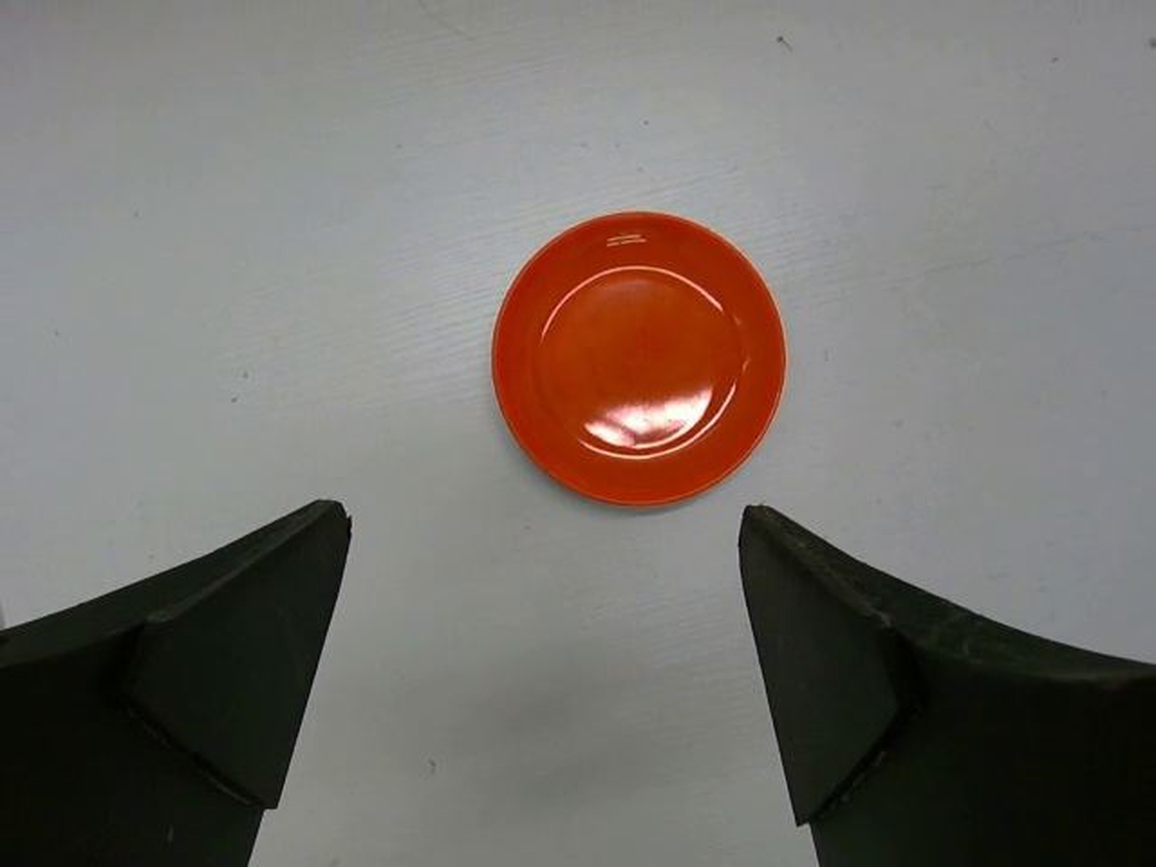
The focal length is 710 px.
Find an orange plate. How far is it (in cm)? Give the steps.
Position in the image: (640, 351)
Endpoints: (508, 293), (768, 423)
Apparent size = √((768 − 508)² + (423 − 293)²) = 291 px
Actual size ≈ 15.0 cm
Distance = focal length × actual size ÷ apparent size = 710 × 15.0 ÷ 291 = 36.6 cm
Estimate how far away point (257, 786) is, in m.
0.110
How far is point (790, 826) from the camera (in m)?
0.389
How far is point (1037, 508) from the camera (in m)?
0.388
